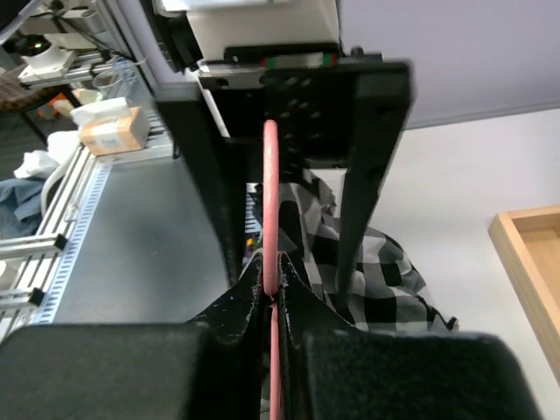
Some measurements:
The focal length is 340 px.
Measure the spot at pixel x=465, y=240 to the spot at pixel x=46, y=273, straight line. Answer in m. about 0.781 metres
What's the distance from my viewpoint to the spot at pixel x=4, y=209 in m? about 1.033 metres
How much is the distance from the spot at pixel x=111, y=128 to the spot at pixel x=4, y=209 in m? about 0.526 metres
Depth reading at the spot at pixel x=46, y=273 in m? about 0.673 metres
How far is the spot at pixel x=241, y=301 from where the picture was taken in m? about 0.092 metres
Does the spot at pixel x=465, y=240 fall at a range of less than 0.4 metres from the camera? no
